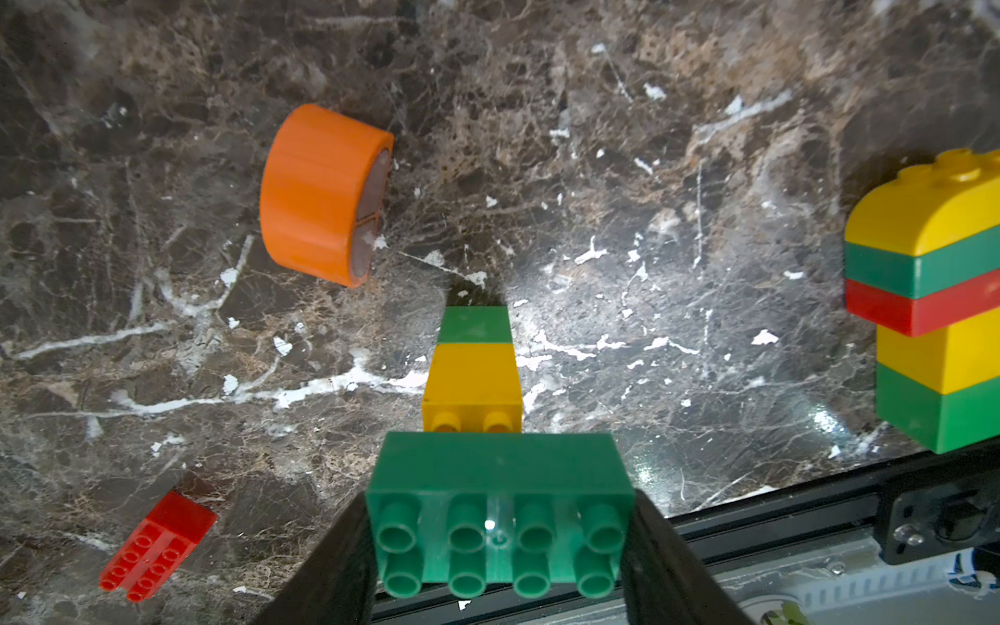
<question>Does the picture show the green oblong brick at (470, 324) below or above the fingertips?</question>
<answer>above</answer>
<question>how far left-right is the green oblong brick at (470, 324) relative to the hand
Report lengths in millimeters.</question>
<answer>left by 11</answer>
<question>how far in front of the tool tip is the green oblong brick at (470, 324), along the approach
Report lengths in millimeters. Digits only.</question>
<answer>76</answer>
